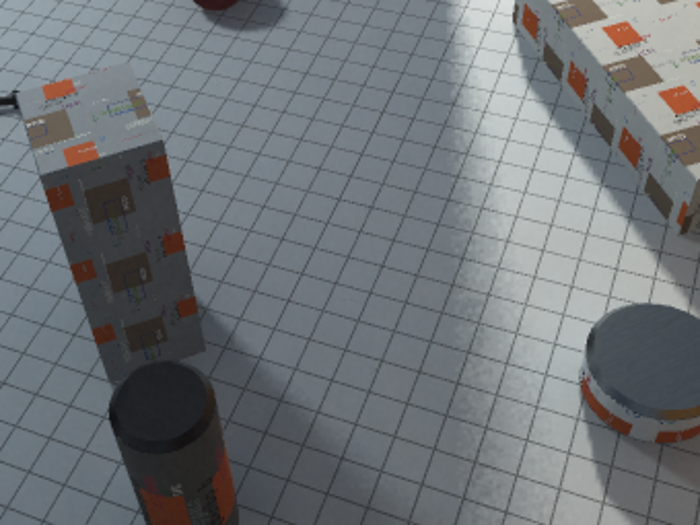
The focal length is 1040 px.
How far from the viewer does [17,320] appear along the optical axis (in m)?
0.70

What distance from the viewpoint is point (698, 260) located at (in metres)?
0.73

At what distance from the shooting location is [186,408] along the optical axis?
0.50 meters

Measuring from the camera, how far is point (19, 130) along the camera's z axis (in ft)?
2.70

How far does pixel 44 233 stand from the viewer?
2.468ft

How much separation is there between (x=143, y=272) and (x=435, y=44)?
0.39 m

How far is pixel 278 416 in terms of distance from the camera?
65.2cm

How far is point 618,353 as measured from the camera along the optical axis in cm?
63.9

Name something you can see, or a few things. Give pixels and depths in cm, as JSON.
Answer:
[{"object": "can", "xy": [176, 460], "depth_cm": 49.6}]

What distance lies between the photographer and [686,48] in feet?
2.59

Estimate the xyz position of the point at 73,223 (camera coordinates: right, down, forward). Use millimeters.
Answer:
(-150, -21, 553)

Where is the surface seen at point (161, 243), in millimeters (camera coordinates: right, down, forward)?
(-109, -11, 592)
